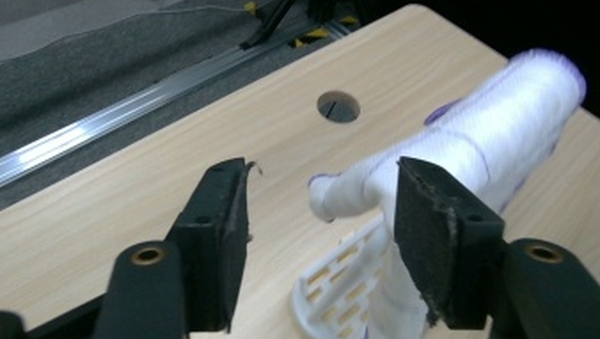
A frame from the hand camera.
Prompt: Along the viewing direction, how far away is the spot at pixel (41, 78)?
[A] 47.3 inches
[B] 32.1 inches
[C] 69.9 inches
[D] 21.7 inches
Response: A

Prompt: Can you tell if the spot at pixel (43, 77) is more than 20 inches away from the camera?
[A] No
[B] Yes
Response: B

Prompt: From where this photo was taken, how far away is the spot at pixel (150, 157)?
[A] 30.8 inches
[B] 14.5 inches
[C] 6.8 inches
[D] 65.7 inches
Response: B

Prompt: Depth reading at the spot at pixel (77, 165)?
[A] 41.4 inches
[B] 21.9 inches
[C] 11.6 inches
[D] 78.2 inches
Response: A

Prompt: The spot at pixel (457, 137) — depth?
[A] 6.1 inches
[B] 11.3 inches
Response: A

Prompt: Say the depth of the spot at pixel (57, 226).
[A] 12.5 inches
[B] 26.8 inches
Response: A

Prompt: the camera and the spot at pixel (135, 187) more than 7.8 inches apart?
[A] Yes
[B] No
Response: A

